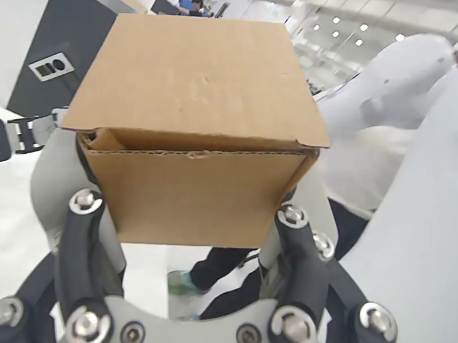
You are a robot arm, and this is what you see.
Give me the width of the carton, please. Roughly is fine. Use a full sentence. The width across the carton works out to 84 millimeters.
Where along the depth axis is the carton, counting from the camera? Roughly is fine. Use a full sentence. In this image, the depth of the carton is roughly 91 millimeters.
